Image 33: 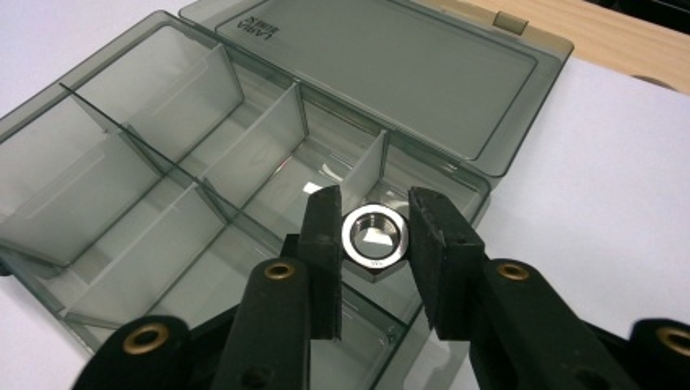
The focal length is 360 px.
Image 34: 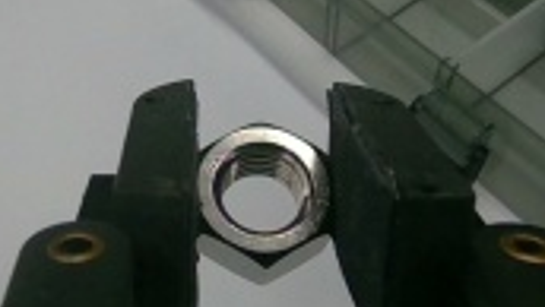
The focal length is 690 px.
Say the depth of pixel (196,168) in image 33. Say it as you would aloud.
nineteen centimetres
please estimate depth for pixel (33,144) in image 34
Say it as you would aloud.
twenty-four centimetres
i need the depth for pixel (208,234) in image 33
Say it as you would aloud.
seventeen centimetres
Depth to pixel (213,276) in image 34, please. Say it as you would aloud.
twenty-two centimetres
